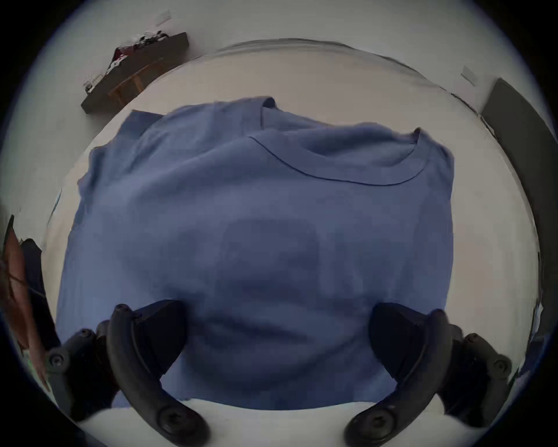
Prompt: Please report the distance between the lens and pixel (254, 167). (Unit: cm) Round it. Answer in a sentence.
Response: In this image, the depth of pixel (254, 167) is roughly 10 cm.

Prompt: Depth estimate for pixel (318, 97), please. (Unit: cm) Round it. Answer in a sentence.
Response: Relative to the camera, pixel (318, 97) sits at a depth of 14 cm.

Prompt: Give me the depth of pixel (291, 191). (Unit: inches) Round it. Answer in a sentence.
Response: In camera coordinates, pixel (291, 191) has a depth of 4 in.

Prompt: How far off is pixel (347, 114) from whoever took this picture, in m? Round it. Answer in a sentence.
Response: From where the picture was taken, pixel (347, 114) is about 0.13 m away.

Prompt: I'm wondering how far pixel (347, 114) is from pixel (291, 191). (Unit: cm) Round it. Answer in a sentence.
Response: A string stretched from pixel (291, 191) to pixel (347, 114) would measure 11 cm.

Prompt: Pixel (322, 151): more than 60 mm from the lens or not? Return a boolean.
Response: true

